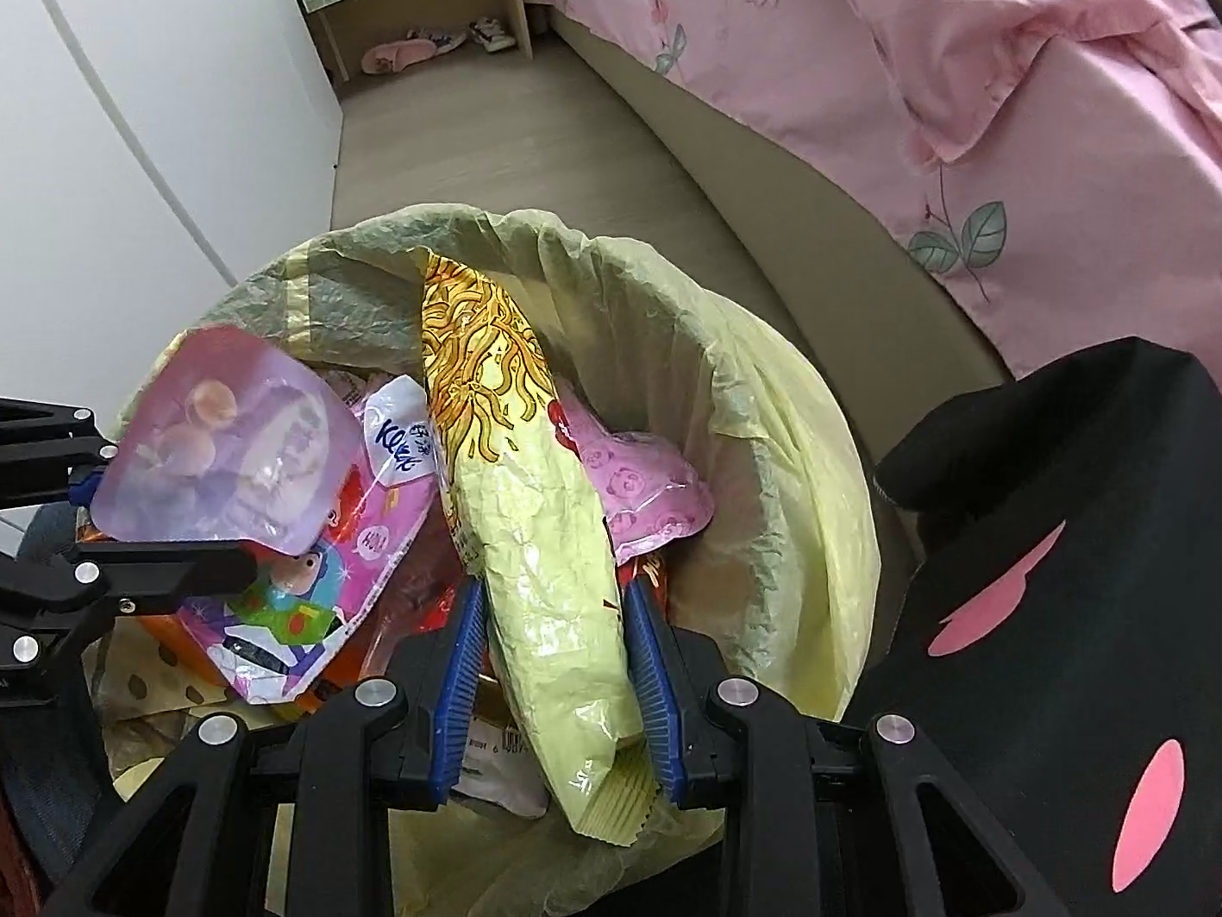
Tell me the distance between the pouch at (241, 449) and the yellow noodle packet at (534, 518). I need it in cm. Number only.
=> 8.8
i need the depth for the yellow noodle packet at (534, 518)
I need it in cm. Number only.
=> 11.6
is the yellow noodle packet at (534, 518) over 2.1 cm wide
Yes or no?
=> Yes
